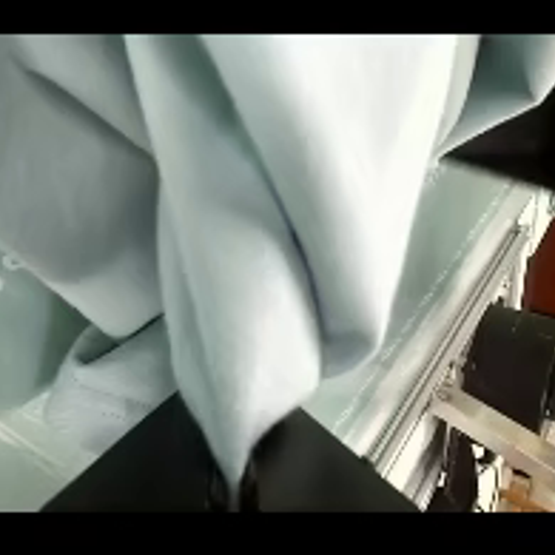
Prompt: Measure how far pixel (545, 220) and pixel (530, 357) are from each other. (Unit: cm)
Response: 35 centimetres

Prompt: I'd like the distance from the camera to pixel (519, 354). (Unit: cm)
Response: 62 centimetres

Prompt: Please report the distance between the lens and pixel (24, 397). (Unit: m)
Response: 0.21 metres

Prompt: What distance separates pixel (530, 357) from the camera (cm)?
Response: 62 centimetres

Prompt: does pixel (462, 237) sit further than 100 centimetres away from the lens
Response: no

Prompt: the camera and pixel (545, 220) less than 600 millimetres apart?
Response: no

